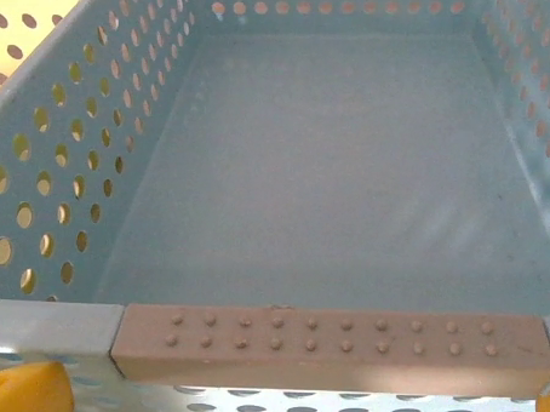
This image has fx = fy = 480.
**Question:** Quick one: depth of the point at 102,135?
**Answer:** 20.8 cm

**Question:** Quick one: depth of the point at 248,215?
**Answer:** 22.6 cm

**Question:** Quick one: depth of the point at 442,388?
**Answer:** 9.4 cm

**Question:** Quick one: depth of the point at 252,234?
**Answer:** 21.8 cm

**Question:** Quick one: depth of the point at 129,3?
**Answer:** 23.3 cm

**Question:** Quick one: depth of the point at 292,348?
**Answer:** 9.3 cm

